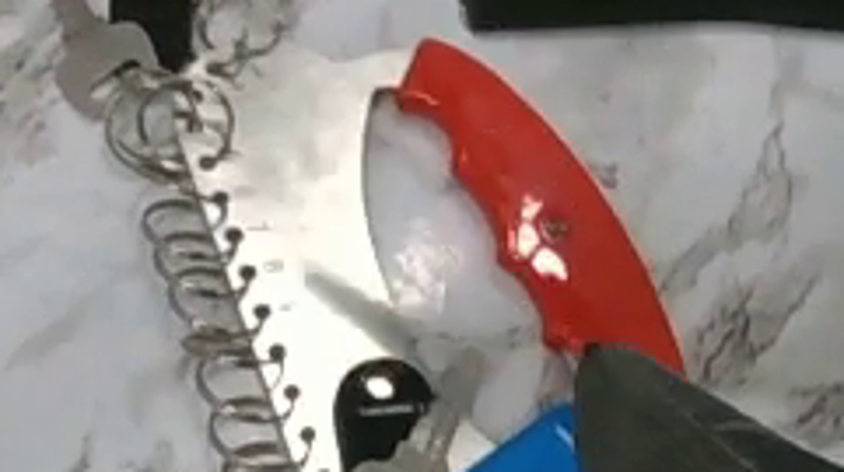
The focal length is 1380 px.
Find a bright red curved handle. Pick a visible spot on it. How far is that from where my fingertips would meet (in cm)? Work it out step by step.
Where the fingertips would meet: at (185, 378), depth ~ 14.9 cm
Bright red curved handle: at (565, 242), depth ~ 31.6 cm
Forward = object depth - fingertip depth = 31.6 - 14.9 = 16.7 cm
Right of the fingertips ~ 8.0 cm
Down from the fingertips ~ -1.0 cm
Distance = sqrt(forward**2 + right**2 + down**2) = sqrt(16.7**2 + 8.0**2 + (-1.0)**2) = 18.5 cm
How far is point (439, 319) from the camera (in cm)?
31.4
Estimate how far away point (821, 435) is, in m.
0.304
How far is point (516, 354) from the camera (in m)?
0.310
